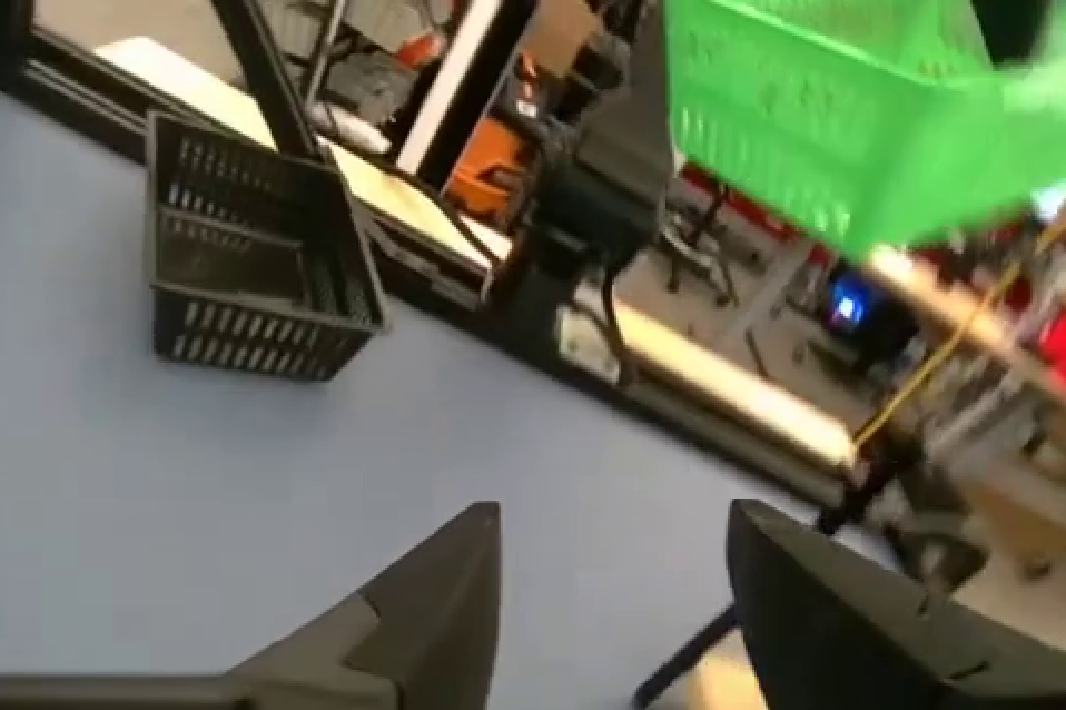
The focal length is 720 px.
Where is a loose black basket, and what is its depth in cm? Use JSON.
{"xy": [252, 245], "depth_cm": 42.9}
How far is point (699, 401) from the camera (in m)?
0.563
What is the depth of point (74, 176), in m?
0.401
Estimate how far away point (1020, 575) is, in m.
2.956
